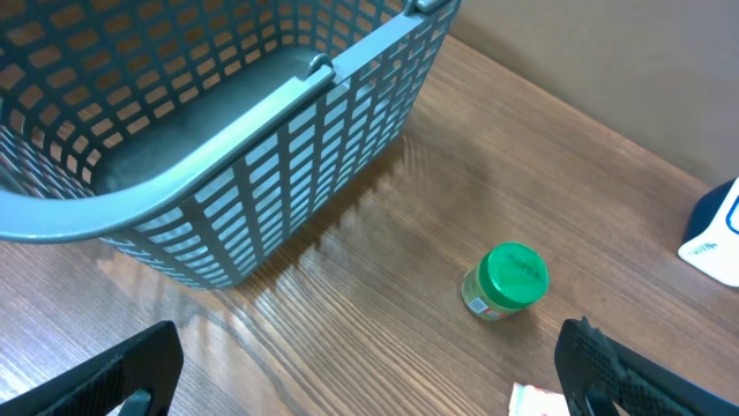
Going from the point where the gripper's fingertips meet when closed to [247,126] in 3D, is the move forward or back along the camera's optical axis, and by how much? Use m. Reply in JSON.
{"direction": "forward", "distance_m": 0.090}

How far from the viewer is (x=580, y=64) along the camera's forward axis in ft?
1.945

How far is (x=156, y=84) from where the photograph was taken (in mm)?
457

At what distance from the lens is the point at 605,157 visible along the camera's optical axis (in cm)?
59.1

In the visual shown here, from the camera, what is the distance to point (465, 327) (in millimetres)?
432

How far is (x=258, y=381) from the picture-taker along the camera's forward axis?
0.379m

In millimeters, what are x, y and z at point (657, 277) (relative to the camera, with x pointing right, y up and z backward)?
(384, -93, -496)

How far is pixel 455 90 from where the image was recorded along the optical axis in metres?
0.623

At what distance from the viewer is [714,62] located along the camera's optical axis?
1.613 ft

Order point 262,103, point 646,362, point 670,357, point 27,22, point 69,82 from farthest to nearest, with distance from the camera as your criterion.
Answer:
1. point 670,357
2. point 69,82
3. point 27,22
4. point 262,103
5. point 646,362

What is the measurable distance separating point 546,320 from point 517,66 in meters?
0.445

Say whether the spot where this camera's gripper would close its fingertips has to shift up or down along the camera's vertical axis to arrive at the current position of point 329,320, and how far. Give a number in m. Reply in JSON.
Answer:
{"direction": "down", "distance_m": 0.091}

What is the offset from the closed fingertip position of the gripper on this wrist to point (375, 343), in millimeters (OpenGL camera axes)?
(7, -115, -316)

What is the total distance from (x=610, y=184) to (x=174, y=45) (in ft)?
2.074

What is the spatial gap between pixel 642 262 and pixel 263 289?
49.8 centimetres

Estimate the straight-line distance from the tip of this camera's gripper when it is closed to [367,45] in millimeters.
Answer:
198

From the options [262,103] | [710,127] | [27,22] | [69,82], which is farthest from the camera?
[710,127]

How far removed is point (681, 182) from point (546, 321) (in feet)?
1.183

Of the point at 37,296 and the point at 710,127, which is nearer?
the point at 37,296

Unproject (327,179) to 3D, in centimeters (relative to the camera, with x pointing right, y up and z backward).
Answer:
(-4.4, 3.0, -38.3)

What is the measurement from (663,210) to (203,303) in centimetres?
64.4

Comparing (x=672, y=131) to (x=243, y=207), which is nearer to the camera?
(x=243, y=207)

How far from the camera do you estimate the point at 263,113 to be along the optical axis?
0.623 feet

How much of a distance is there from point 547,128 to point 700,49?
0.670 ft

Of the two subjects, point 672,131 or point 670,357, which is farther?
point 672,131

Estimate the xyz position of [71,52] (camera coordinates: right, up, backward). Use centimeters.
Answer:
(-29.4, 15.3, -36.4)

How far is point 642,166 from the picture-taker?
59.1 cm
